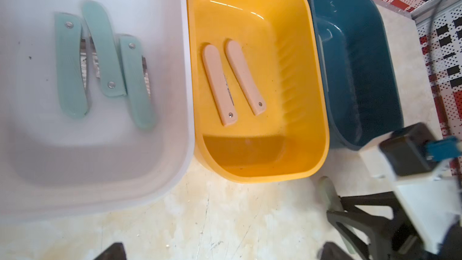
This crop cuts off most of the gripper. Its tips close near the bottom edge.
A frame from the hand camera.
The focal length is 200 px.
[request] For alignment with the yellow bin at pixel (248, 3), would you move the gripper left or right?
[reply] Right
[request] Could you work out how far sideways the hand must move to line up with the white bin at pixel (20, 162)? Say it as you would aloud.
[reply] One hundred seventy-one millimetres left
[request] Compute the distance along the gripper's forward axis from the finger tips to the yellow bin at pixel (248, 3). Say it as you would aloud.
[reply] Two hundred seventy-nine millimetres
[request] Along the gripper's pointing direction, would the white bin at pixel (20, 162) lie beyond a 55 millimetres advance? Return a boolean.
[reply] True
